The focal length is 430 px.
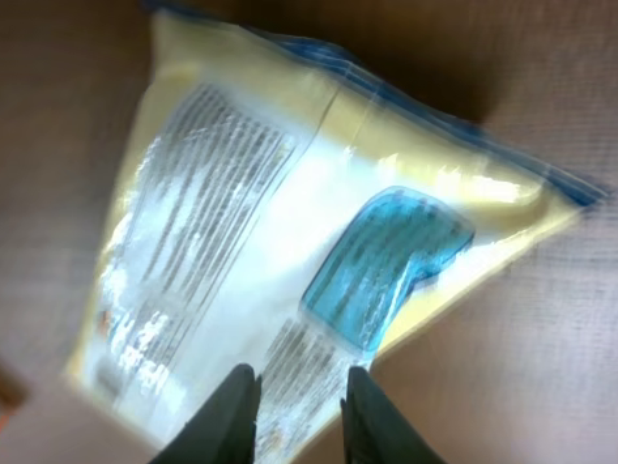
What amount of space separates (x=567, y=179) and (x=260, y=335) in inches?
4.95

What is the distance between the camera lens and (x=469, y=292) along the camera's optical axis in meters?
0.180

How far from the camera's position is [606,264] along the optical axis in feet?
0.543

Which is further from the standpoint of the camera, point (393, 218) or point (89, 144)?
point (89, 144)

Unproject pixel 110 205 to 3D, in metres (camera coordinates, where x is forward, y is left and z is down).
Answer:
(0.188, 0.089, -0.012)

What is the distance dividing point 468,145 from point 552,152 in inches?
1.92

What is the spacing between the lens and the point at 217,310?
6.31 inches

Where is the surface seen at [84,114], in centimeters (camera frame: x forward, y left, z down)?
(17.0, 9.2, -4.8)

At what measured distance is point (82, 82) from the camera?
0.538 ft

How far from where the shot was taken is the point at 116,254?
0.156 meters

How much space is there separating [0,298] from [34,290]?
0.98 inches

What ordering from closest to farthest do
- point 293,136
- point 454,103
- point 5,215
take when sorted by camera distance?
point 293,136
point 454,103
point 5,215

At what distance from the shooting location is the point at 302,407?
16.9 cm

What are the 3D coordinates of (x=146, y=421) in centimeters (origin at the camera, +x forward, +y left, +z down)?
(19.0, 7.4, 8.6)

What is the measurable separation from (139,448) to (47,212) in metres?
0.166

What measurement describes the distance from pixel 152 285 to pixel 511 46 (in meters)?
0.150

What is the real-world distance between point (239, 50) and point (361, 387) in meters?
0.095

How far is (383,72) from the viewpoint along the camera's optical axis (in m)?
0.146

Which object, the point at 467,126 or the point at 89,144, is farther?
the point at 89,144

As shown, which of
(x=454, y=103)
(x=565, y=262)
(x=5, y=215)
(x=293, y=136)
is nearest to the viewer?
(x=293, y=136)

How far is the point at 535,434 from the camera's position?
21.1 cm

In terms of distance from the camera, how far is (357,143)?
12.2 centimetres
